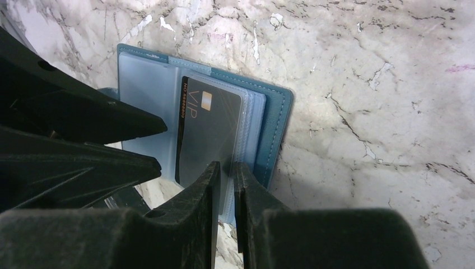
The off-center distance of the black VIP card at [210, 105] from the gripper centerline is 1.1cm to the left.
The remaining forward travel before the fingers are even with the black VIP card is 3.4cm.
